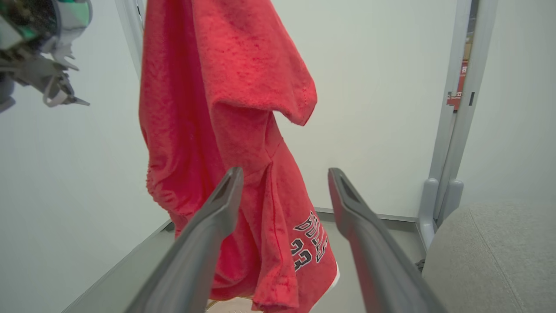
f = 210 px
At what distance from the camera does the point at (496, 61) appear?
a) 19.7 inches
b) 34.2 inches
a
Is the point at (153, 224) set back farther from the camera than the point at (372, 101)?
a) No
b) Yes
b
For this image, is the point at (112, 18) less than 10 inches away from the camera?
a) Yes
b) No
b
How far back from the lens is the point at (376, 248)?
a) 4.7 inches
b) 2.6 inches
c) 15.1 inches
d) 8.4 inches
b
